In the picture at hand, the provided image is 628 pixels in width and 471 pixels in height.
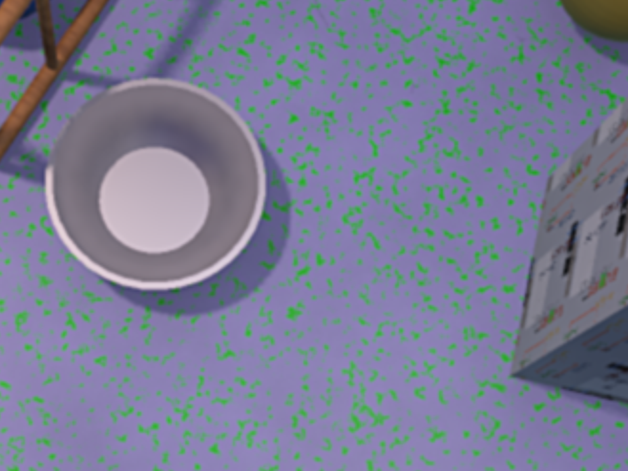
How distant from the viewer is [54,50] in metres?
0.632

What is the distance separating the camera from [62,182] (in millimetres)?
627

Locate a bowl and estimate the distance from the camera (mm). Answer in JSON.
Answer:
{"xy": [155, 184], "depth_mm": 650}

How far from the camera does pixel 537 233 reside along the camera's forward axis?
66.9cm

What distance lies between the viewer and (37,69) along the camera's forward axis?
0.662 m

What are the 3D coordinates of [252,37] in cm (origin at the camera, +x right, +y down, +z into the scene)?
(-2.9, -9.5, 67.9)

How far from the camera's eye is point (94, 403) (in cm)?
62.5

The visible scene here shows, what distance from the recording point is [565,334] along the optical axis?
57.3cm

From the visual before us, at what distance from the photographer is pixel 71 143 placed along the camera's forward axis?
2.067 feet

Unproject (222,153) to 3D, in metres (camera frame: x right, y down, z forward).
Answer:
(-0.042, -0.038, 0.648)

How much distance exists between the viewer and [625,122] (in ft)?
1.861
